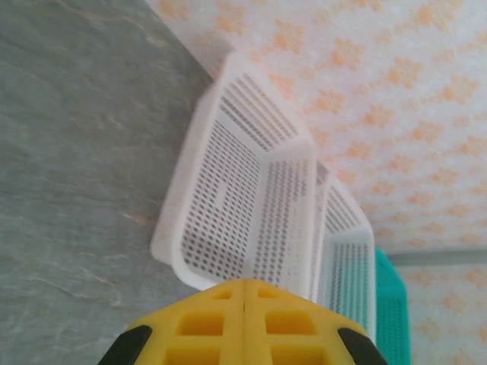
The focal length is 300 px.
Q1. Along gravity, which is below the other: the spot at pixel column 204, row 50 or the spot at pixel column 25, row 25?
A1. The spot at pixel column 25, row 25.

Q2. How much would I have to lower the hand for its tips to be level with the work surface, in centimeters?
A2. ~28.0 cm.

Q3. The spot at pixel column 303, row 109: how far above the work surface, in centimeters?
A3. ~10.8 cm.

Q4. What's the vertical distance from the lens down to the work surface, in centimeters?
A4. ~34.5 cm.

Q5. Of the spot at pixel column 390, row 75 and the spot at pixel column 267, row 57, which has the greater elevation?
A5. The spot at pixel column 390, row 75.

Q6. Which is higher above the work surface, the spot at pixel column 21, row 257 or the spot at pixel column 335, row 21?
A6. The spot at pixel column 335, row 21.

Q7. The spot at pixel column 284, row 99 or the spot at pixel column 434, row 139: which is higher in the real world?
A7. The spot at pixel column 434, row 139.

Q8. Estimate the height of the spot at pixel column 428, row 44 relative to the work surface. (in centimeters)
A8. ~32.4 cm.

